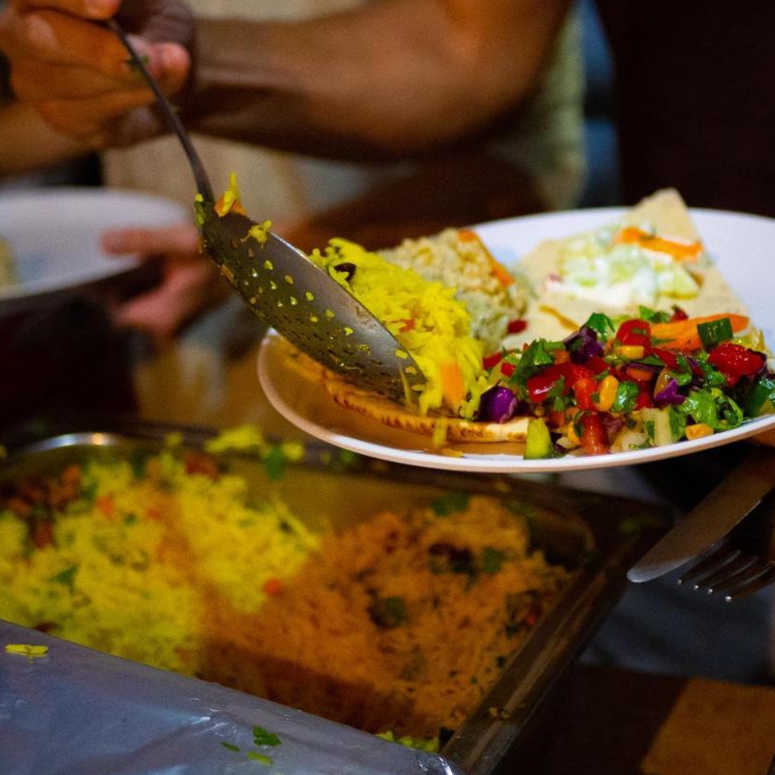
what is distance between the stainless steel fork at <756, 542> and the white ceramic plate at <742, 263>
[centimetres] 18.2 centimeters
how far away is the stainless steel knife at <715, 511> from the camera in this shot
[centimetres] 58.3 centimeters
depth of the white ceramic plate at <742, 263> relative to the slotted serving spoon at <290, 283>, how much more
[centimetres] 13.7 centimeters
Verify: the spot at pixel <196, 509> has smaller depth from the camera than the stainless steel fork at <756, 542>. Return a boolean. False
